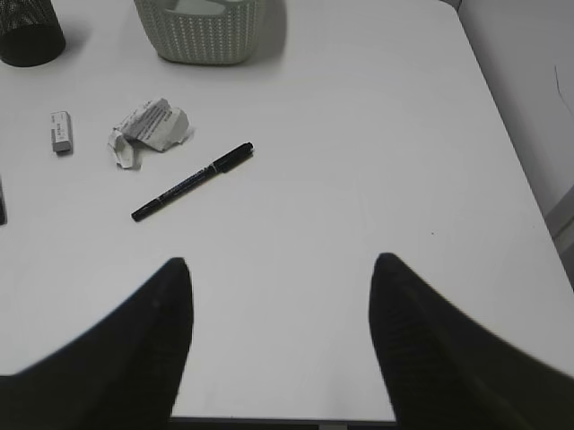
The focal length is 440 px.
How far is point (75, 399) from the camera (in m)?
0.061
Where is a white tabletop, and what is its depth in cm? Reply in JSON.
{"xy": [377, 161], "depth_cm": 45.9}
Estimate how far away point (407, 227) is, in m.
0.410
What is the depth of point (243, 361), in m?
0.328
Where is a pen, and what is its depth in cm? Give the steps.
Pixel: (193, 182)
Edges: (134, 220), (252, 146)
Size in the image = √((252 - 134)² + (220 - 146)²) = 139 px
Real size ≈ 13.5 cm
Depth = focal length · real size / size in the image = 440 · 13.5 / 139 = 42.7 cm
